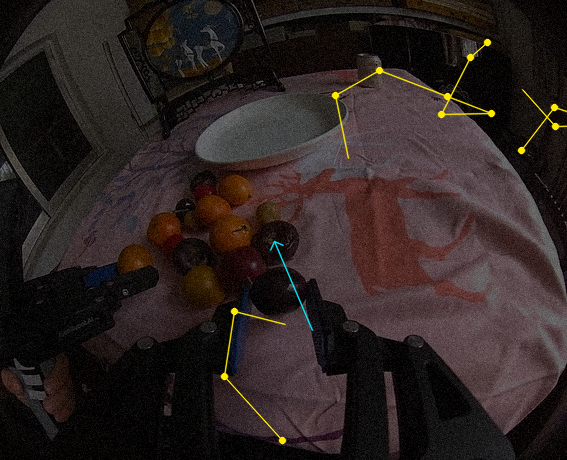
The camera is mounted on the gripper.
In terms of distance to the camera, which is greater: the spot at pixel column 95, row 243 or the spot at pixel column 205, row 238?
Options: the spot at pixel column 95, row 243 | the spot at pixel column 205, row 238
the spot at pixel column 95, row 243
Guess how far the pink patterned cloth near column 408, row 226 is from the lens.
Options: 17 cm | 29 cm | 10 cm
17 cm
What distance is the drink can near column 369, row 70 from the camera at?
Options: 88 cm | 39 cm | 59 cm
39 cm
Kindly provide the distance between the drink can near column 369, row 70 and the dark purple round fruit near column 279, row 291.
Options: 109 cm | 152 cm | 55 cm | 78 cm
55 cm
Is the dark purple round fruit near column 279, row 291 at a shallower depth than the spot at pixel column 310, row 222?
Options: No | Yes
Yes
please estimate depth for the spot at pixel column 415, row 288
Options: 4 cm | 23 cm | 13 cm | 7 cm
13 cm
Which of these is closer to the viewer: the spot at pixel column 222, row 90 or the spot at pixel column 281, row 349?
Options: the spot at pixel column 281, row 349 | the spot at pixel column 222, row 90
the spot at pixel column 281, row 349
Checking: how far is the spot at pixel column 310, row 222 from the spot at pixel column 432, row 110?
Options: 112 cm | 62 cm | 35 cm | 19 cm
35 cm
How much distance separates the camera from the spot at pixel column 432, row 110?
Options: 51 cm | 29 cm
29 cm
